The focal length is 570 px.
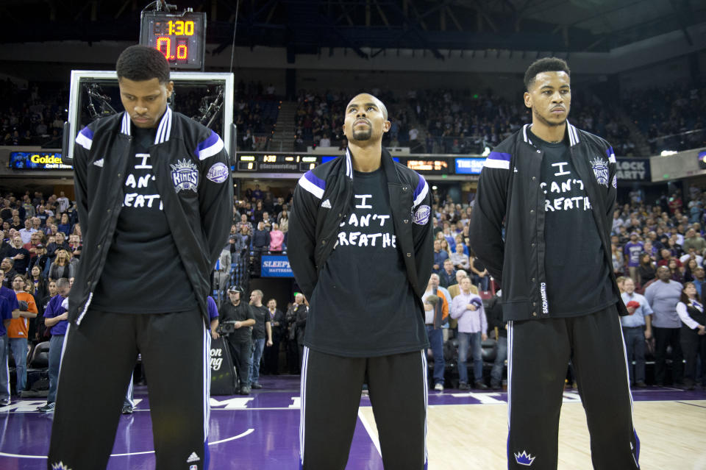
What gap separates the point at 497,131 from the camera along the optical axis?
27.2 meters

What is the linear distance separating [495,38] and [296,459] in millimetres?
25603

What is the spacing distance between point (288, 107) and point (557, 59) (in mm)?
26891

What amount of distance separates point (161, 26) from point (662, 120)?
25.8 meters

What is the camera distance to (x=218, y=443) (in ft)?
19.0

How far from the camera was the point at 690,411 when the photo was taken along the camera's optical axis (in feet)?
24.5

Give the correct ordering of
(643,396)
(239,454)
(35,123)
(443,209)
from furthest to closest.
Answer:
(35,123), (443,209), (643,396), (239,454)

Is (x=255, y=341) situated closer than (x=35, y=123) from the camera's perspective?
Yes

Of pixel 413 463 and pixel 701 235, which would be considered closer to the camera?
pixel 413 463

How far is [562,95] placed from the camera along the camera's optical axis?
298 cm

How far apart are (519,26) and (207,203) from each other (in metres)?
30.5

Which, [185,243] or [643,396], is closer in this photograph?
[185,243]

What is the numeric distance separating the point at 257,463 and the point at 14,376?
6899mm

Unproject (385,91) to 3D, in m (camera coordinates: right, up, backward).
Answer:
(1.78, 7.81, -30.89)

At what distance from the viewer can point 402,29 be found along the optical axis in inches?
1032

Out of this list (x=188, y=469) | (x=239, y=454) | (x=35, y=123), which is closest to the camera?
(x=188, y=469)

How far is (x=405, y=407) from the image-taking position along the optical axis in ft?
8.32

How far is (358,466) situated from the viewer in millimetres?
4859

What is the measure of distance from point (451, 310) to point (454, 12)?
943 inches

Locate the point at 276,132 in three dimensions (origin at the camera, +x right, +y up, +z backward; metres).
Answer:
(-3.48, 4.62, -25.64)

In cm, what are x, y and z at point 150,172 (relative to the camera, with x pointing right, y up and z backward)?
(-89, 28, -250)

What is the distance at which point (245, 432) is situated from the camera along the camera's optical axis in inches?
250

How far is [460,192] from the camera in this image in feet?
83.0
